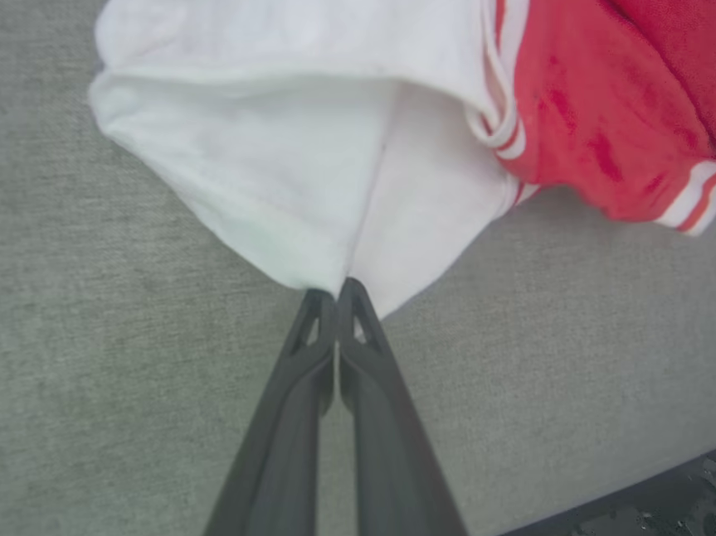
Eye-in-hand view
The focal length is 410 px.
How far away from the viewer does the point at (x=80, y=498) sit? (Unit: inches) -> It's about 4.4 inches away.
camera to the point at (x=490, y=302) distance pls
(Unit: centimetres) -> The depth is 14.3 centimetres.
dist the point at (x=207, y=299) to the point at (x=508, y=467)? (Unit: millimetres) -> It comes to 119 millimetres.
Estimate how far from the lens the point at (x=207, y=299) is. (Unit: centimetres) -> Estimated at 12.2 centimetres.
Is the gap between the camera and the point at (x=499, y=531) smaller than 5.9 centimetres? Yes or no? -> No.
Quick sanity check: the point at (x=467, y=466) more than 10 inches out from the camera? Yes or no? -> No.
